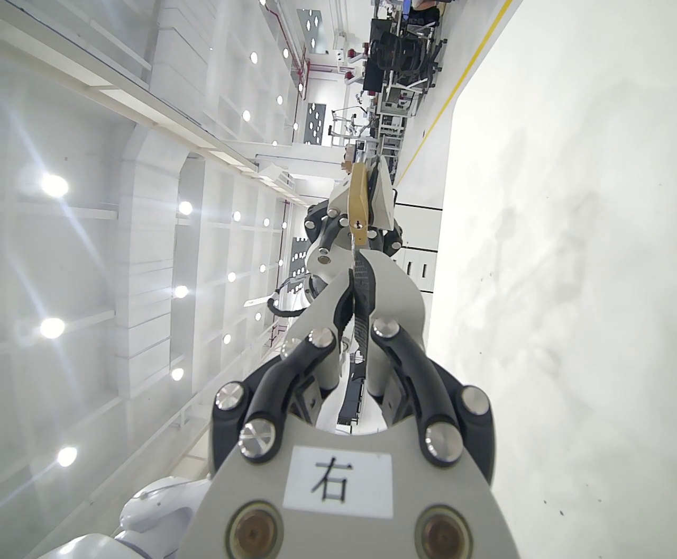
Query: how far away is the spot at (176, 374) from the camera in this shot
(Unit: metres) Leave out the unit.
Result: 3.86
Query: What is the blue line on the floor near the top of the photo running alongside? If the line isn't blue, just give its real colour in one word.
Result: Yellow
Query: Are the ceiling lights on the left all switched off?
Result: No, the ceiling lights are glowing brightly.
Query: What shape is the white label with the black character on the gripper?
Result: The label is roughly rectangular.
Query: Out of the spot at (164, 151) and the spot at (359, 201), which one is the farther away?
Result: spot at (164, 151)
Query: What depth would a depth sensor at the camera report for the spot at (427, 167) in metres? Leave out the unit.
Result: 3.53
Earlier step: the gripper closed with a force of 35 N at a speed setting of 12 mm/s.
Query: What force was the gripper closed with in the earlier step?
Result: The gripper was closed with a force of 35 N.
